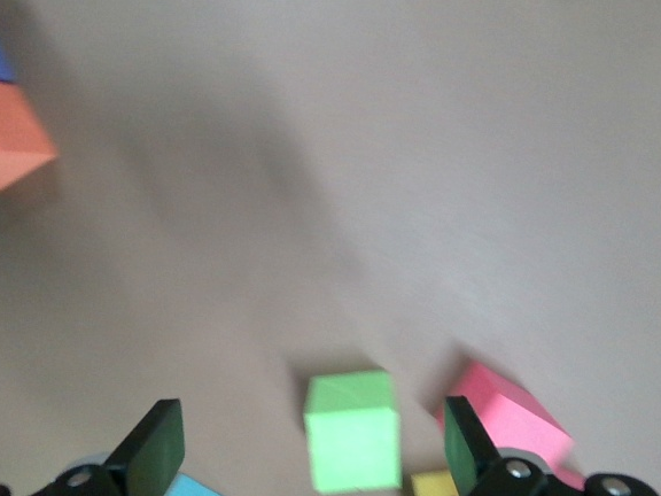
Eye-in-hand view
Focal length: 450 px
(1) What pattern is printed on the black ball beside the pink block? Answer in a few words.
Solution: No ball; that's a black gripper finger.
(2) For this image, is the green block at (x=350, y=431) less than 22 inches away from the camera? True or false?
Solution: true
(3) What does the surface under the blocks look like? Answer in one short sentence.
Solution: It is a plain, smooth, greyish surface with soft shadows on it.
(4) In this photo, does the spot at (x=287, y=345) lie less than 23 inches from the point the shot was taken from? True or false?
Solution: true
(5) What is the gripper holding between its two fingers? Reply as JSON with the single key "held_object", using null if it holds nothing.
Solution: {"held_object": null}
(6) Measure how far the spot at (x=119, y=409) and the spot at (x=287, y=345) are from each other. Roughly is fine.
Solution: 6 inches
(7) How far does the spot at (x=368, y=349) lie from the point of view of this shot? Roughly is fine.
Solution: 14 inches
